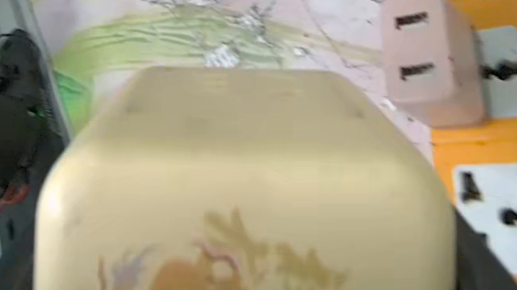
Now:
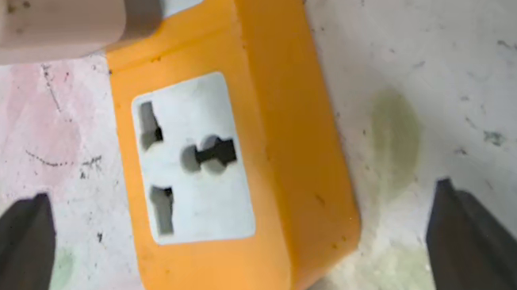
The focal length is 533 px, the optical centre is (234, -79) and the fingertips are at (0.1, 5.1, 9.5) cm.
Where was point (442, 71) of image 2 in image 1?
out of view
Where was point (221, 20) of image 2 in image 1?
out of view
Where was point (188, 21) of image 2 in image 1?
[514, 125]
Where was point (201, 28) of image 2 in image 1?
out of view
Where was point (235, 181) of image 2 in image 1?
out of view
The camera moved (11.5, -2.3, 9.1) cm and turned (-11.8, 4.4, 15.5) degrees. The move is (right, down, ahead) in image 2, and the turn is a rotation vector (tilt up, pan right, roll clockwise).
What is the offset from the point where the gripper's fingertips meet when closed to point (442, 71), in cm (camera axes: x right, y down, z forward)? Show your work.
In image 1: out of view, so can't triangulate
Depth ≈ 12.6 cm
Right of the camera ≈ 4.9 cm
Down from the camera ≈ 3.3 cm
Offset = (right, down, depth) − fingertips = (4.9, 3.3, 12.6) − (0.1, 5.1, 9.5) = (4.8, -1.8, 3.1) cm
Between the fingers? no
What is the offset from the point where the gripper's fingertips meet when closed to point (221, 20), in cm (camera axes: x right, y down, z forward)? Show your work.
In image 1: out of view, so can't triangulate
Depth ≈ 12.8 cm
Right of the camera ≈ -0.3 cm
Down from the camera ≈ 2.2 cm
Offset = (right, down, depth) − fingertips = (-0.3, 2.2, 12.8) − (0.1, 5.1, 9.5) = (-0.4, -2.9, 3.3) cm
Between the fingers? no
